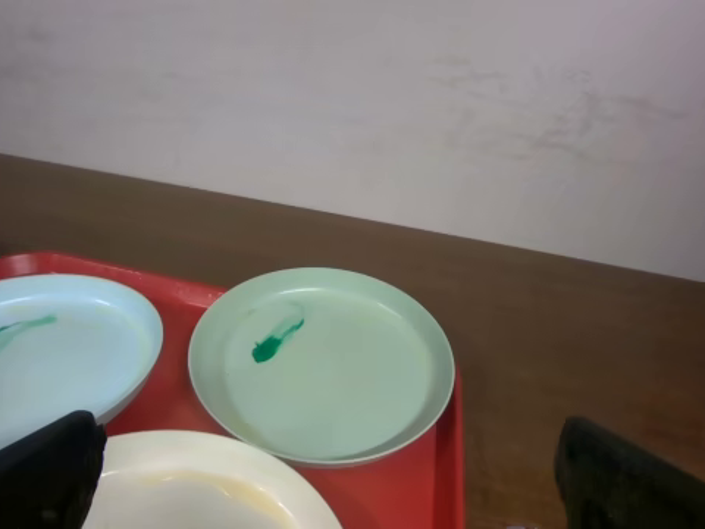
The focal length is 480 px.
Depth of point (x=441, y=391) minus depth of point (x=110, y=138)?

-314 millimeters

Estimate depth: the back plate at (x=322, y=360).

357 millimeters

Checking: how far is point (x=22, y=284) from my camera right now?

374 millimeters

